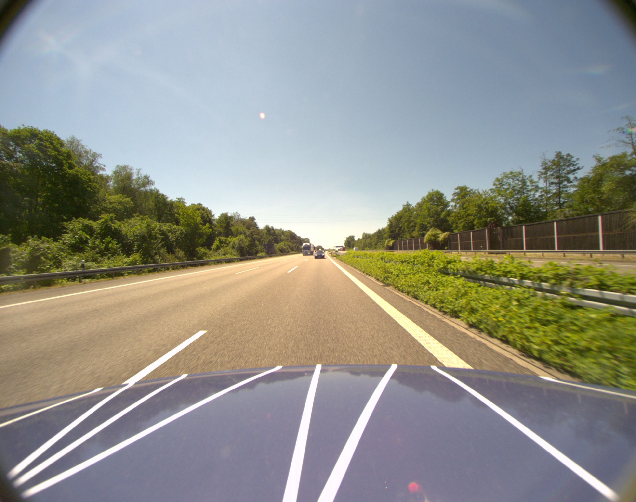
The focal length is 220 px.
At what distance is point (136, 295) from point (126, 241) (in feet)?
55.4

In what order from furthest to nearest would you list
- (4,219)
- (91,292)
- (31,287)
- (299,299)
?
(4,219) > (31,287) > (91,292) > (299,299)

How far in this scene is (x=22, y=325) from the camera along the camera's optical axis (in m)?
5.50

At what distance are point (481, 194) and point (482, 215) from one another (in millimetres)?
7226

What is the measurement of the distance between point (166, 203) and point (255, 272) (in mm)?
52294

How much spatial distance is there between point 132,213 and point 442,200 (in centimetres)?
6605

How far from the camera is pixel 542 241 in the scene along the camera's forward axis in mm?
24808

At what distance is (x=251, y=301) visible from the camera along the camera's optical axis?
296 inches

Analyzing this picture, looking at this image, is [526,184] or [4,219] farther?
[526,184]

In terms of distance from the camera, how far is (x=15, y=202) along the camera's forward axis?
1014 inches

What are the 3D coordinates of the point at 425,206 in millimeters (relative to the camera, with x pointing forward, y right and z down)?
(50266, 24006, -10547)

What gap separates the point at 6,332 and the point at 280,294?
6.52m

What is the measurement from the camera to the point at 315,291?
892 centimetres

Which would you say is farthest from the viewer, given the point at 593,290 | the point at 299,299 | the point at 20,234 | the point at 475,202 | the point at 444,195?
the point at 444,195

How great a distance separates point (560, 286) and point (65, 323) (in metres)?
10.8

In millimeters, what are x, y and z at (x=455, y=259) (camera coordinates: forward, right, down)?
(7683, 4698, 211)

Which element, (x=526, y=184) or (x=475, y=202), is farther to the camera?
(x=475, y=202)

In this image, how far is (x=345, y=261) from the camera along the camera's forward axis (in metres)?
25.7

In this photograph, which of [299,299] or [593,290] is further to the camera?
[299,299]

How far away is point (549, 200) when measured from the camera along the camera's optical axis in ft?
107

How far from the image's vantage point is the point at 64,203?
30411mm

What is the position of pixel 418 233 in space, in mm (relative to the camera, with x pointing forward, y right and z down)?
(56977, 25377, -5147)

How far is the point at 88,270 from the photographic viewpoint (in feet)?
50.7
